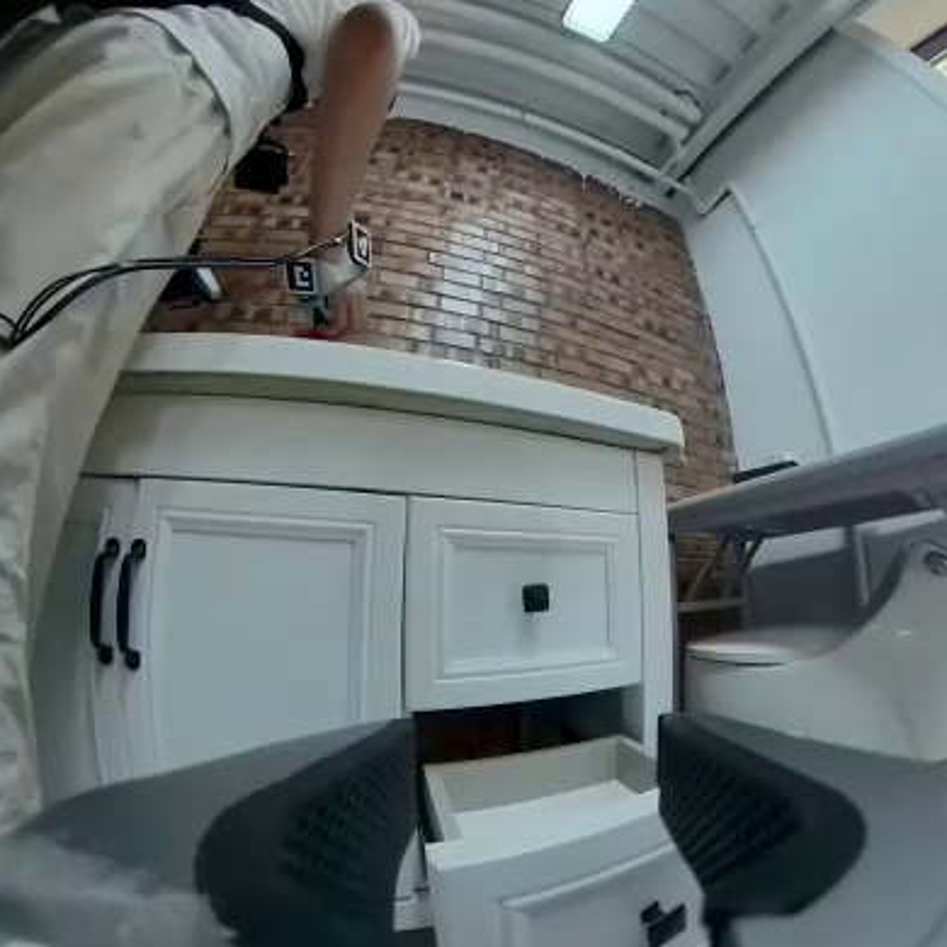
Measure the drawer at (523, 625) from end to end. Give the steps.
True span ≈ 21.6 cm
Edges: (523, 506), (523, 700)
Span in pixels = 700 - 506 = 194 px
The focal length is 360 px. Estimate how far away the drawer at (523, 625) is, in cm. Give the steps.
Distance from the camera = focal length · true span / span in pixels = 360 · 21.6 / 194 = 40.1 cm
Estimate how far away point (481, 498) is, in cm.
40.3
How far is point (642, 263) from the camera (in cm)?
122.8
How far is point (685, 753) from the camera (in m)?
0.075
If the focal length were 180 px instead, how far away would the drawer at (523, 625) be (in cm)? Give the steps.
Distance from the camera = focal length · true span / span in pixels = 180 · 21.6 / 194 = 20.0 cm
